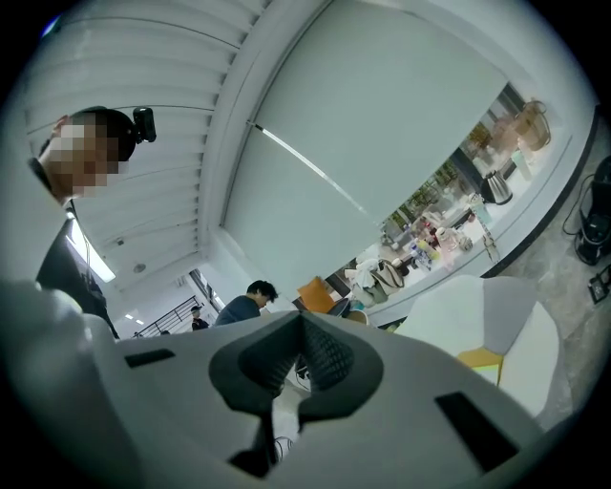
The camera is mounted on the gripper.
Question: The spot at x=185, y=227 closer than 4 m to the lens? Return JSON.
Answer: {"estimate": true}

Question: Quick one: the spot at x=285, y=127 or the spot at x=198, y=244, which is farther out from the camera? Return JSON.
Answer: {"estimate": "spot at x=198, y=244"}

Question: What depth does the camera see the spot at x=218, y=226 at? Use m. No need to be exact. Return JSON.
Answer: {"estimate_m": 2.4}

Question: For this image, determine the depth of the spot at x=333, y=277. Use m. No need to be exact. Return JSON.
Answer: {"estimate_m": 1.6}

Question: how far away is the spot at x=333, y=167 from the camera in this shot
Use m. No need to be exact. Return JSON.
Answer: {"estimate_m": 1.1}

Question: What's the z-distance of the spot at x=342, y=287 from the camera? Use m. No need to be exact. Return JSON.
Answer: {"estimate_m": 1.6}

